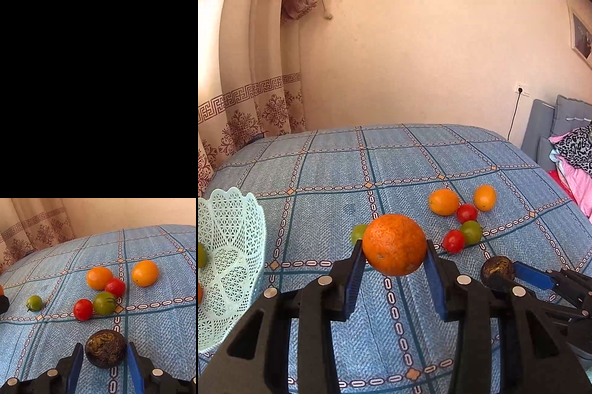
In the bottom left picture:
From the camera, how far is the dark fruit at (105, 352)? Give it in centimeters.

11.2 centimeters

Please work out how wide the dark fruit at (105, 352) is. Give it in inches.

1.5 inches

